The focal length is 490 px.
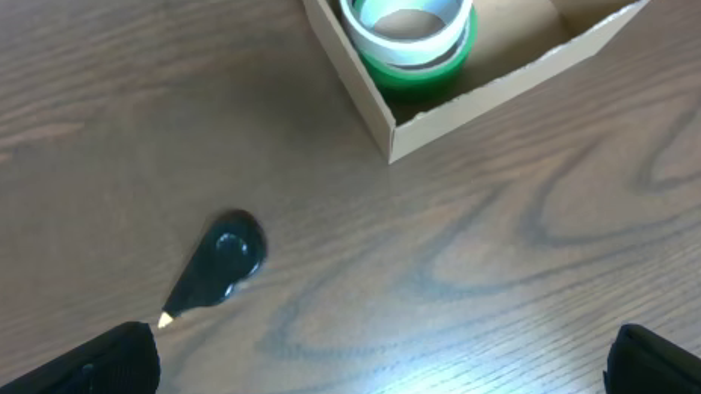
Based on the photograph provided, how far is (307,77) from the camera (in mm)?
393

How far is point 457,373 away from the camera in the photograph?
0.35 m

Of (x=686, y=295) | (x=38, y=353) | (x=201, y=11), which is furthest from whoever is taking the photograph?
(x=201, y=11)

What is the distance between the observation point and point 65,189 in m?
0.39

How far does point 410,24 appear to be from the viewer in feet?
1.28

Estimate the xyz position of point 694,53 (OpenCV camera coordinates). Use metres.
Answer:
(0.279, -0.116, 0.376)

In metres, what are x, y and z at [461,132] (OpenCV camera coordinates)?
(0.087, -0.051, 0.378)

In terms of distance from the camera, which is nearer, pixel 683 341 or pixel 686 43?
pixel 683 341

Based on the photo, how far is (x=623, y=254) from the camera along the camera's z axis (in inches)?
14.01

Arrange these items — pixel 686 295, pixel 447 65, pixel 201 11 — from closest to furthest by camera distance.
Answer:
pixel 447 65 < pixel 686 295 < pixel 201 11

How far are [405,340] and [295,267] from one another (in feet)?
0.32

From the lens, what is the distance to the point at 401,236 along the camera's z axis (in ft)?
1.21

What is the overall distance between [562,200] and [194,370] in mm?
300

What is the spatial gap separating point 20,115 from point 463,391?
40.4 centimetres

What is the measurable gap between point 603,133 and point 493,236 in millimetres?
121

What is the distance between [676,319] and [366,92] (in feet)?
0.92

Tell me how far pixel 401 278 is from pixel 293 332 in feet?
0.29

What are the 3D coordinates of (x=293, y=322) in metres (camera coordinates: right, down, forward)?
(-0.041, 0.091, 0.364)

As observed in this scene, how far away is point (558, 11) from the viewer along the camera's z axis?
38.7cm

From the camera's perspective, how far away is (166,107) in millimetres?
396

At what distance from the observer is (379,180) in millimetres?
376

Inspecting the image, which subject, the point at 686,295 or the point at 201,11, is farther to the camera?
the point at 201,11

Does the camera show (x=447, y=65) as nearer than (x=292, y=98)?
Yes
